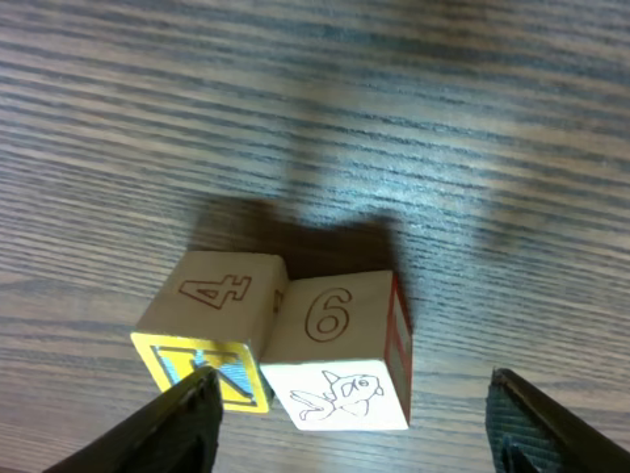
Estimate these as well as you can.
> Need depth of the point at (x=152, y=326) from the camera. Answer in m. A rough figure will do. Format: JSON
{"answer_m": 0.10}
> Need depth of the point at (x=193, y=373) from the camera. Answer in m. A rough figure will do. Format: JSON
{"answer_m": 0.09}
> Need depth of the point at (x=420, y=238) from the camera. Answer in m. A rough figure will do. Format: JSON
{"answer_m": 0.11}
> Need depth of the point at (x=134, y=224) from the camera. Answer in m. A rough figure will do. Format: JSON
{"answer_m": 0.12}
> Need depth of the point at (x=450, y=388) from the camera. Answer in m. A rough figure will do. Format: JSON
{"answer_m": 0.14}
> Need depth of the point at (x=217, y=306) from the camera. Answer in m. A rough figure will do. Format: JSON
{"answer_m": 0.11}
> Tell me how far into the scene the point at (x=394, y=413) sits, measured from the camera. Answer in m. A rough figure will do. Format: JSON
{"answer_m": 0.10}
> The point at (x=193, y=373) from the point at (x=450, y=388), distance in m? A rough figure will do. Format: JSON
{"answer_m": 0.09}
